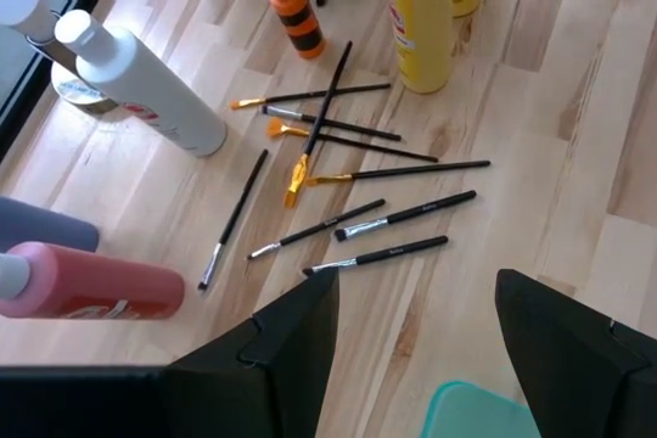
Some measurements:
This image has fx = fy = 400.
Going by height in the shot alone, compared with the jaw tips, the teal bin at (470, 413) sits lower.
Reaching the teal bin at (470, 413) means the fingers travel 6 cm right, 20 cm down and 15 cm forward.
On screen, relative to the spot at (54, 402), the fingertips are higher.
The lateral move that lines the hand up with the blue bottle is 32 cm left.
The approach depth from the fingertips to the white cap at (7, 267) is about 11 cm.
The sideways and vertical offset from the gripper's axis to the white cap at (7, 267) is 23 cm left and 5 cm down.
